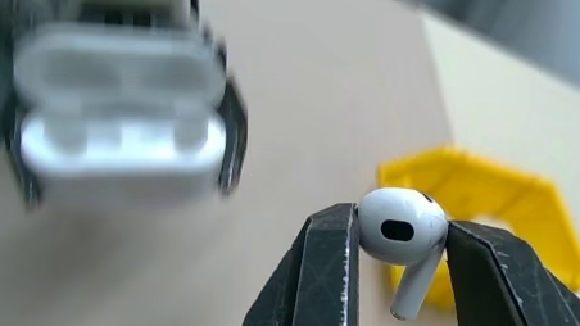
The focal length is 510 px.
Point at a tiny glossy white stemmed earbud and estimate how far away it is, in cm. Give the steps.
Location: (404, 227)
Endpoints: (367, 253), (442, 253)
Apparent size = 442 − 367 = 75 px
Actual size ≈ 1.5 cm
Depth = focal length × actual size ÷ apparent size = 510 × 1.5 ÷ 75 = 10.2 cm
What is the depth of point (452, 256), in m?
0.095
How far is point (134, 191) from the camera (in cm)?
15.1
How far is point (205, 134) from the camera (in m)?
0.151
